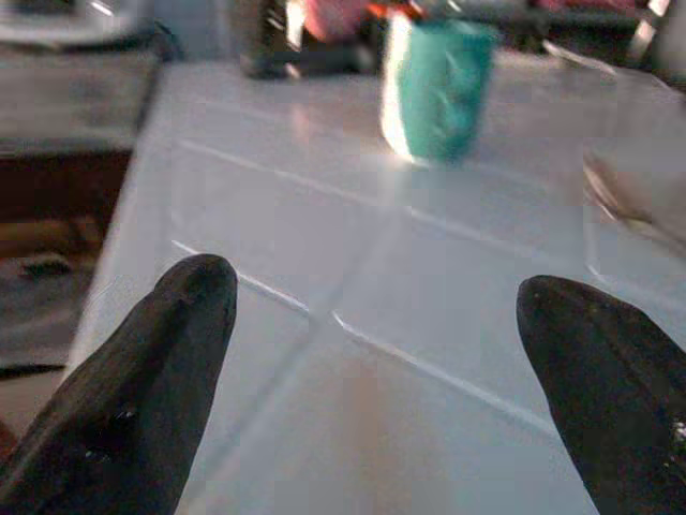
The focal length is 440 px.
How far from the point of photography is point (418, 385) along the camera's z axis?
0.15m

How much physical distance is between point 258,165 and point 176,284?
255 millimetres

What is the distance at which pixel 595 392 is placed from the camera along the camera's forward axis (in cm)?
7.3

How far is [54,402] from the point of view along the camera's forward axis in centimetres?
5.9

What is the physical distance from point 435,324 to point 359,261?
55mm

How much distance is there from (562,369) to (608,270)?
0.551 feet

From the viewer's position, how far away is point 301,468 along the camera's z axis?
0.417 feet

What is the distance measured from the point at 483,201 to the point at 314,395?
0.19 metres

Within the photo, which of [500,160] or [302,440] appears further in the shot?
[500,160]

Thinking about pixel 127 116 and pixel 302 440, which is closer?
pixel 302 440

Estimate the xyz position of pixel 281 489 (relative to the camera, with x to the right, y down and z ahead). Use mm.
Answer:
(-19, 65, 121)

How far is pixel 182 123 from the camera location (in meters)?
0.41

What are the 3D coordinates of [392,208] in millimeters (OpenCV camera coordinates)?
(28, -30, 270)

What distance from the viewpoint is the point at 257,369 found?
0.16 metres

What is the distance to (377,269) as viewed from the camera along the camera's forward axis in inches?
8.41

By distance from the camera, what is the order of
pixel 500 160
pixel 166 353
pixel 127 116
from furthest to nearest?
pixel 127 116 → pixel 500 160 → pixel 166 353

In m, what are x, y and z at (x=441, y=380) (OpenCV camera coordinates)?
(0.034, 0.045, 0.157)

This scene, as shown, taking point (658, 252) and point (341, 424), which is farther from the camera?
point (658, 252)

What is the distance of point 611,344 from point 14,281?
109.9 centimetres

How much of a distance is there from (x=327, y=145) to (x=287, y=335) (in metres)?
0.23

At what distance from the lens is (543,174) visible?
32.7cm

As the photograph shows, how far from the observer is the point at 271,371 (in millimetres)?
157

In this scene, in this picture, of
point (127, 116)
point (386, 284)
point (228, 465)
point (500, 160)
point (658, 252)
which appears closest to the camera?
point (228, 465)
